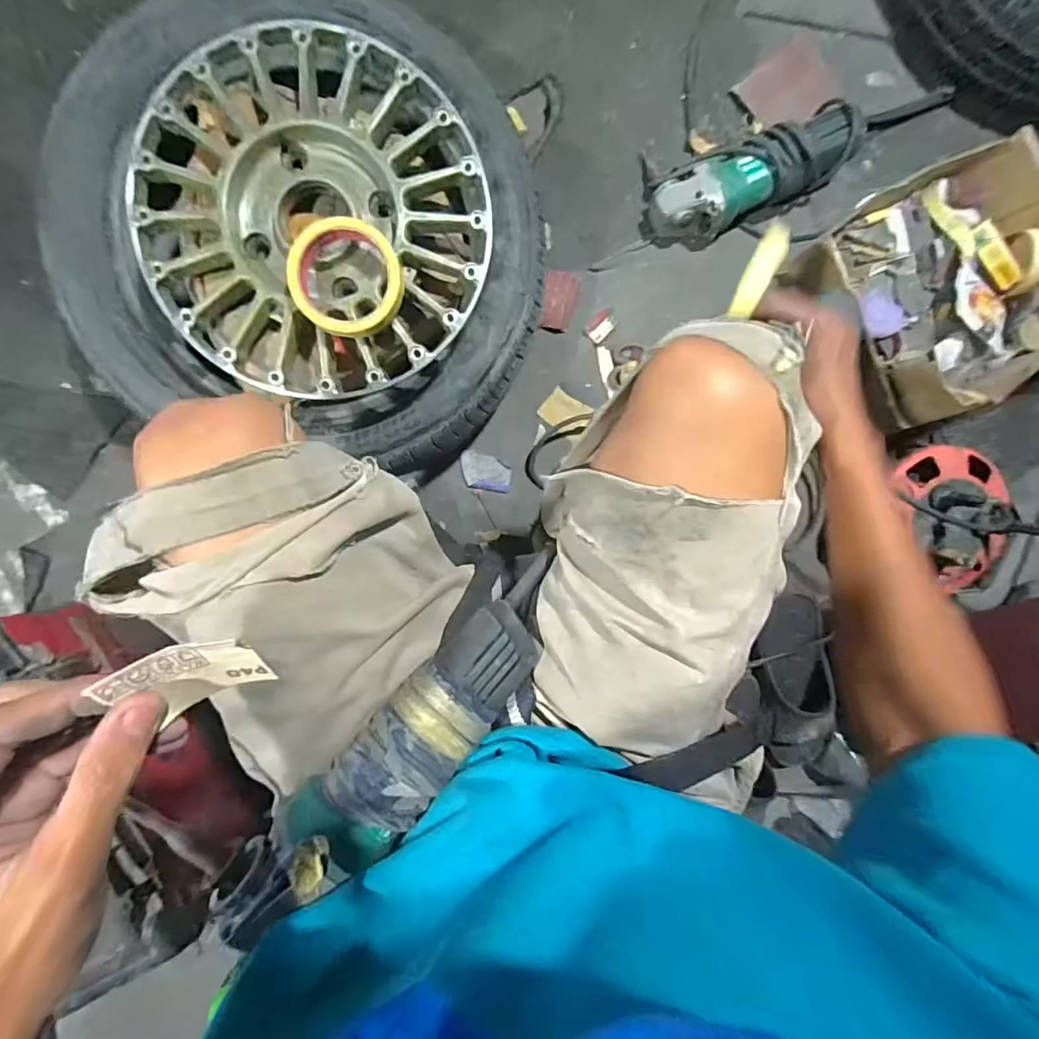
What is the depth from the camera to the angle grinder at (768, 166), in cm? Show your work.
Opposite edges: (643, 232), (865, 120)
True size across the view: about 32.3 cm
Size in the image = sqrt((865 - 643)^2 + (232 - 120)^2) = 249 px
Focal length: about 490 px
Depth = focal length * true size / size in the image = 490 * 32.3 / 249 = 63.6 cm
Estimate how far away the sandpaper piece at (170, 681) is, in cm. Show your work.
Opposite edges: (82, 696), (277, 678)
True size across the view: about 8.3 cm
Size in the image = sqrt((277 - 82)^2 + (696 - 678)^2) = 196 px
Depth = focal length * true size / size in the image = 490 * 8.3 / 196 = 20.8 cm
